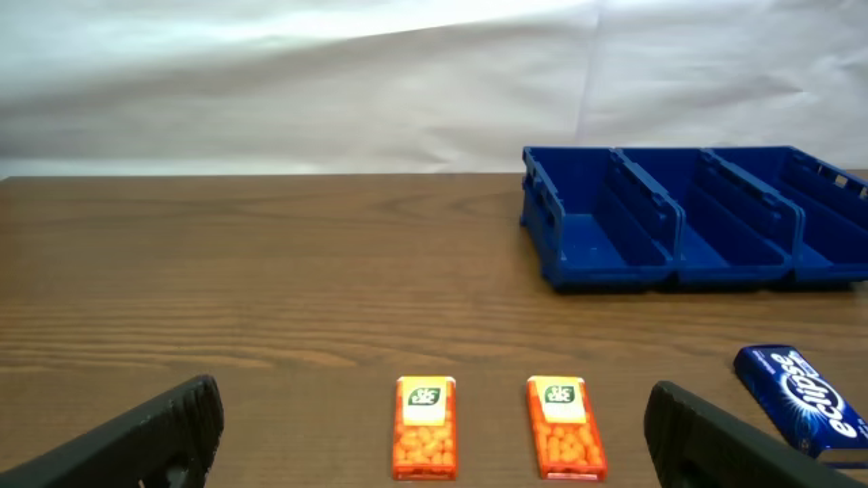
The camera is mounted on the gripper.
Operator: Horizontal and vertical move so the jaws point at the orange candy box at (x=571, y=458), in cm?
Robot: In the plane perpendicular to the gripper's axis, the tool must move to align with the orange candy box at (x=571, y=458) by 7.6 cm right and 14.2 cm down.
Operator: The blue pack at (x=821, y=426): how far above or below the gripper axis, as the wrist camera sees it, in cm?
Robot: To line the gripper up with the blue pack at (x=821, y=426) in its own frame, it must move 13.1 cm down.
Operator: From the wrist camera, does the blue pack at (x=821, y=426) show up left or right of the gripper?
Robot: From the hand's current position, the blue pack at (x=821, y=426) is to the right.
Operator: How far is the blue pack at (x=821, y=426) in front of your fingers, counting only the gripper's forward direction, in cm?
Robot: The forward distance from the fingertips along the approach axis to the blue pack at (x=821, y=426) is 12.2 cm.
Operator: how far in front of the tool tip is the orange candy box at (x=571, y=458), along the approach
Give it in cm.
Robot: The gripper's remaining advance to be level with the orange candy box at (x=571, y=458) is 10.0 cm.
